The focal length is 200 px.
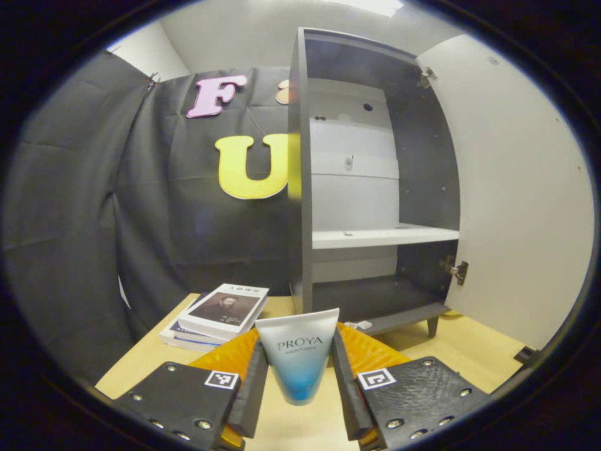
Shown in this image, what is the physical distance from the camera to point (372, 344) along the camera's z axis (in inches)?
3.75

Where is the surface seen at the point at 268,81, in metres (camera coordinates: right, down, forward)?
(-0.118, -0.617, 0.559)

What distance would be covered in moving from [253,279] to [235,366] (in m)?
0.54

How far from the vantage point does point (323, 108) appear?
30.4 cm

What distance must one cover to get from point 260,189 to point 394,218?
0.40m

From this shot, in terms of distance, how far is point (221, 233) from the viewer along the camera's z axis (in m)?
0.57

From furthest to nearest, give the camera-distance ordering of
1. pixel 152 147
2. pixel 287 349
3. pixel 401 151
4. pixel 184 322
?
1. pixel 152 147
2. pixel 401 151
3. pixel 184 322
4. pixel 287 349

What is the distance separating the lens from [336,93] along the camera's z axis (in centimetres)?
30.4

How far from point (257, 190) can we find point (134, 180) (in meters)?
0.46

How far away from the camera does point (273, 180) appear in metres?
0.59

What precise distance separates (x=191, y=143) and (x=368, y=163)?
1.831 ft

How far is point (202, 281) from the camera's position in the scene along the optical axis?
563 mm

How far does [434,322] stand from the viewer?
0.725ft

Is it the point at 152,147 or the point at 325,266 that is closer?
the point at 325,266

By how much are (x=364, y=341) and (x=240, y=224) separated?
0.54 m

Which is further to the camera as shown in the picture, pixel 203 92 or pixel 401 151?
pixel 203 92

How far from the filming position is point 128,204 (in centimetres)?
50.2

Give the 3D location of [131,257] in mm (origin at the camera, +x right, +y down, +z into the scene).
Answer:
(-593, 126, 506)

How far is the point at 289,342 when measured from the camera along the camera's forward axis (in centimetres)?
10.6

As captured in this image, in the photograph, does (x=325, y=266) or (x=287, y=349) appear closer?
(x=287, y=349)

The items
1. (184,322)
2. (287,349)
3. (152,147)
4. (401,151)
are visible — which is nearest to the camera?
(287,349)

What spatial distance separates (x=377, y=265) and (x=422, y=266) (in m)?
0.09

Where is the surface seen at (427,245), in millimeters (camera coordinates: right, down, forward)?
(193, 34, 258)
